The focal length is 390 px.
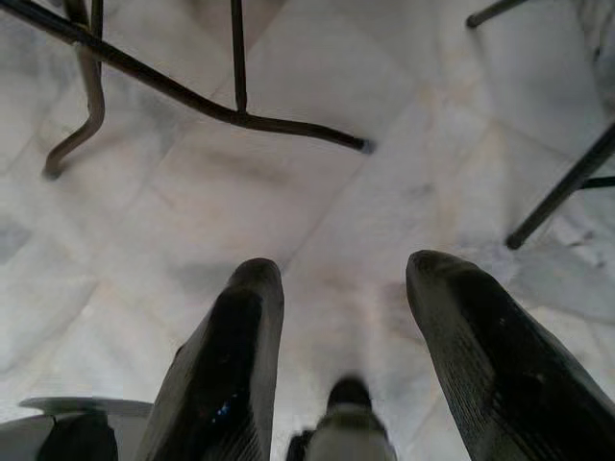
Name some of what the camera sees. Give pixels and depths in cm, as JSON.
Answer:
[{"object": "floor", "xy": [317, 192], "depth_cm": 69.6}]

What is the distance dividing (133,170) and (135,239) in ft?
0.457

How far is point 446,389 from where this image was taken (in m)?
0.091

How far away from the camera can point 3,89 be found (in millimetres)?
860

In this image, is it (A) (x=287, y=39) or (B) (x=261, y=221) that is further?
(A) (x=287, y=39)

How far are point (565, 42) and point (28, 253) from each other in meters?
1.134

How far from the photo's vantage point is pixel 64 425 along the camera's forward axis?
0.301m

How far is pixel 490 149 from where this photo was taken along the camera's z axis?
68.1 cm

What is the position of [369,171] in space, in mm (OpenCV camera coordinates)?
(110, -103, 693)

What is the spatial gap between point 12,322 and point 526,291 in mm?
906

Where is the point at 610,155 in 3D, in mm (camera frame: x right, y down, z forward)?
(337, -83, 430)

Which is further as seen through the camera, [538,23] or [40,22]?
[538,23]

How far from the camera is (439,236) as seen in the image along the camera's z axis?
2.155 ft

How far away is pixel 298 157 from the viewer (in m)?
0.719

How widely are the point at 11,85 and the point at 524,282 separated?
43.92 inches

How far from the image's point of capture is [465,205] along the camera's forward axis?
26.09 inches

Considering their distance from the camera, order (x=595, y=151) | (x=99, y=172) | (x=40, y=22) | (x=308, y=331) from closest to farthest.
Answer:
(x=40, y=22), (x=595, y=151), (x=308, y=331), (x=99, y=172)

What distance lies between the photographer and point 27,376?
689 mm
